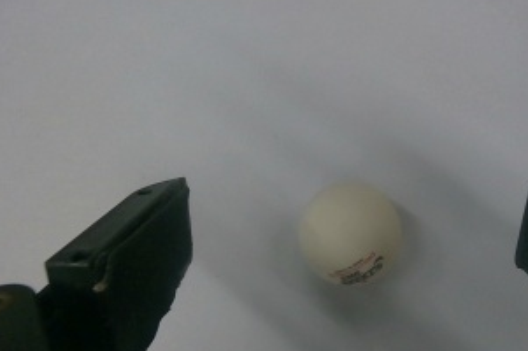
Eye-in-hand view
Width across the small cream ball, please.
a) 71 mm
b) 37 mm
Answer:
b
